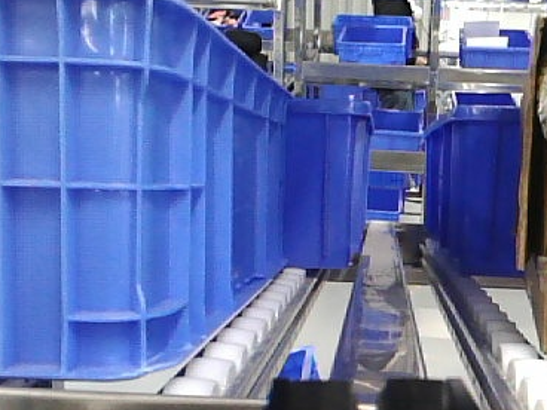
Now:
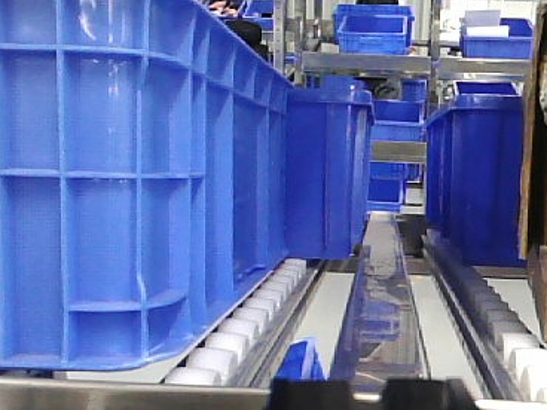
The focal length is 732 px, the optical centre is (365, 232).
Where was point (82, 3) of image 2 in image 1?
[84, 16]
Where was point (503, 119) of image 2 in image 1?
[501, 130]
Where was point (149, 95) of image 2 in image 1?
[150, 107]
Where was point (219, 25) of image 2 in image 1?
[219, 38]
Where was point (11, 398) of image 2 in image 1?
[9, 408]
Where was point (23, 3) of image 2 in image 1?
[25, 16]
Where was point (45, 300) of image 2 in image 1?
[44, 310]
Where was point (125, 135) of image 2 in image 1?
[126, 146]
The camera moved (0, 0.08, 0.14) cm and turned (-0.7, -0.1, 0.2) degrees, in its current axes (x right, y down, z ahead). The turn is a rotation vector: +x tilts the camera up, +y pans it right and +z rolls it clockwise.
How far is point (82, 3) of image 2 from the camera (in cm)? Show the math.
Match in image 1: (84, 16)
Lens distortion: small
Without the rotation = (84, 16) rotated by (0.7, 0.1, -0.2) degrees = (84, 7)
Parallax in y = 7 - 3 = 4 px, too small to triangulate
Depth by eye ≈ 29.1 cm
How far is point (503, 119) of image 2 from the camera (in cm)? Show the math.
Match in image 1: (501, 130)
Lens distortion: small
Without the rotation = (501, 130) rotated by (0.7, 0.1, -0.2) degrees = (502, 120)
Parallax in x = 502 - 503 = -1 px, too small to triangulate
Depth by eye ≈ 72.2 cm
